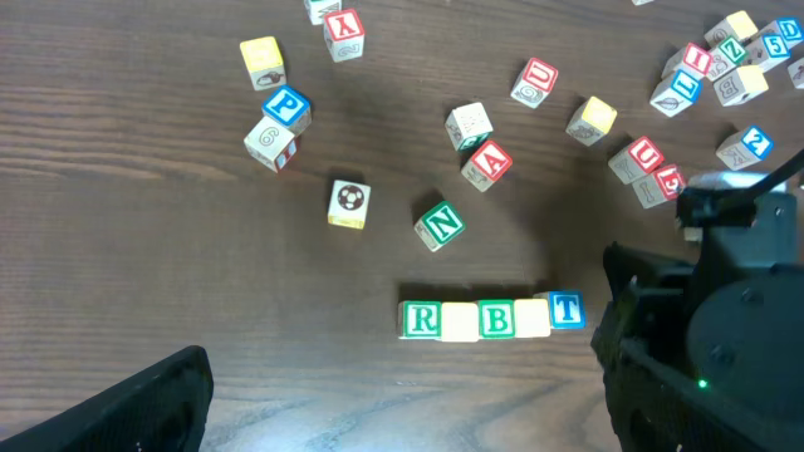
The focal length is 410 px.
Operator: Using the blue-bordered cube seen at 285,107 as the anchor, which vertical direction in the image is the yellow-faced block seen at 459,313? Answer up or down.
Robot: down
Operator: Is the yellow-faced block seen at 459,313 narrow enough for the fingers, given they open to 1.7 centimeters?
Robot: Nope
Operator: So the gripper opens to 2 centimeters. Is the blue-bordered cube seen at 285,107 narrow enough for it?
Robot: Nope
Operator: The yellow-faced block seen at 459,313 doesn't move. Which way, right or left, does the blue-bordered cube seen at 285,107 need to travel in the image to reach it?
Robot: right
